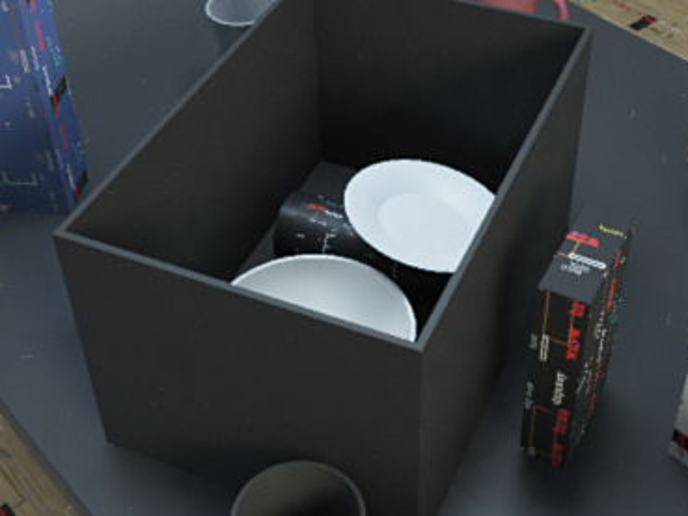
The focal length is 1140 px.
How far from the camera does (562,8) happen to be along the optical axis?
3.901 feet

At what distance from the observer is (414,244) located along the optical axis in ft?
3.093

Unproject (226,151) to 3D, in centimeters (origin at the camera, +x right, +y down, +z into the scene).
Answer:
(-9.7, -8.8, 93.9)

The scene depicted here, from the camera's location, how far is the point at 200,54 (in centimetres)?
129.0

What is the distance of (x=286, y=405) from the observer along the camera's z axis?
76.3cm

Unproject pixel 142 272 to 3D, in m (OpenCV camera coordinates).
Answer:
(-0.129, 0.009, 0.735)

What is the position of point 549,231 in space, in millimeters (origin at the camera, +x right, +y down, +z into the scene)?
(176, -22, 973)

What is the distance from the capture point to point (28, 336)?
98.5cm

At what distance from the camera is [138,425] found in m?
0.865

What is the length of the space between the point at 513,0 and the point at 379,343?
1.945ft

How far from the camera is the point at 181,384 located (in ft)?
2.631

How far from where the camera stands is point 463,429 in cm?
84.9

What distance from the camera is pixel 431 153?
1.071 meters
